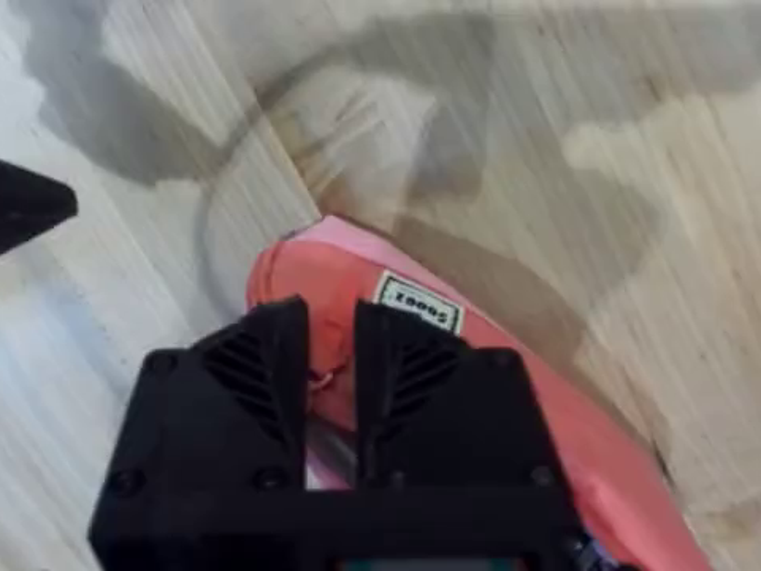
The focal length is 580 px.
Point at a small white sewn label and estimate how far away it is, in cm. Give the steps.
Pixel: (403, 294)
Edges: (378, 285), (462, 318)
Size in pixels = sqrt((462 - 378)^2 + (318 - 285)^2) = 90 px
Real size ≈ 3.7 cm
Depth = focal length * real size / size in pixels = 580 * 3.7 / 90 = 23.8 cm
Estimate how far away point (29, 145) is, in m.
0.29
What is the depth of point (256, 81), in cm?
25.9
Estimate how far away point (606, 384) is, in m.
0.27
